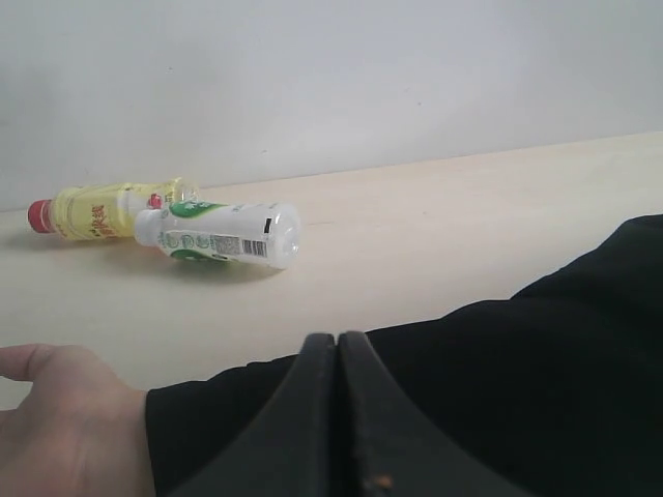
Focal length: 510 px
can u tell if the green label at pixel (190,209) is left or right of gripper
left
Gripper needs to go left or right to reach the bottle at pixel (256,233)?
left
How much distance separates the camera from the green label at pixel (190,209)? Measure in m.
0.485 meters
